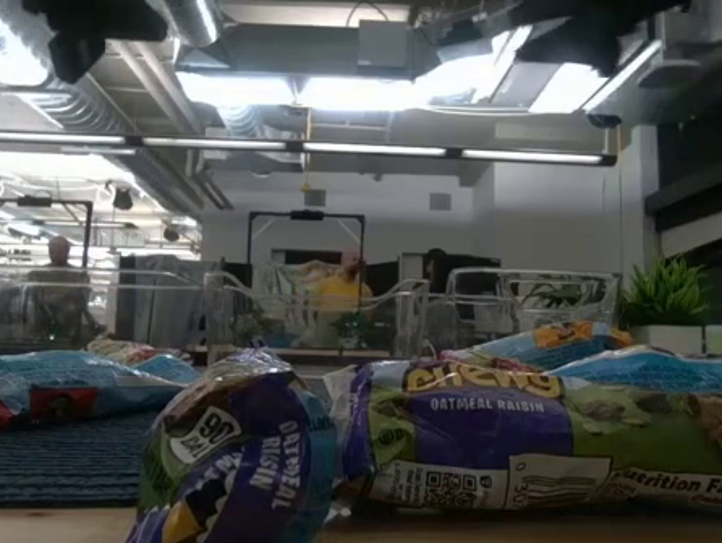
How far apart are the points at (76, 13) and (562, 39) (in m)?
0.43
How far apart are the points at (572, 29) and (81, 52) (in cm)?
45.4
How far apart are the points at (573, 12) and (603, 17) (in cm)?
6.8
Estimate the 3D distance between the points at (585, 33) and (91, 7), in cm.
43.1
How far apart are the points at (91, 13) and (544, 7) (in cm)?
36.7
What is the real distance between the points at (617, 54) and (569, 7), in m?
0.11
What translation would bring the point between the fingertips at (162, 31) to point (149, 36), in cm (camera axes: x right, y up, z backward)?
-1.0, -0.4, 0.1
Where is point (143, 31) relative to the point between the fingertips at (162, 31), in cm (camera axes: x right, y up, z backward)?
-1.4, -0.2, 0.4
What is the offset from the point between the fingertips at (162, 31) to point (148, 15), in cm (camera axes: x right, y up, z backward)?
-0.8, 0.7, 1.0
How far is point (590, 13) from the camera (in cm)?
50.5
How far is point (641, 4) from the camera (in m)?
0.44
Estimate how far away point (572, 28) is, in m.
0.51
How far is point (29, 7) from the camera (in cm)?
41.0
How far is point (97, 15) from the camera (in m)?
0.41
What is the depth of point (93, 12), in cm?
41.2
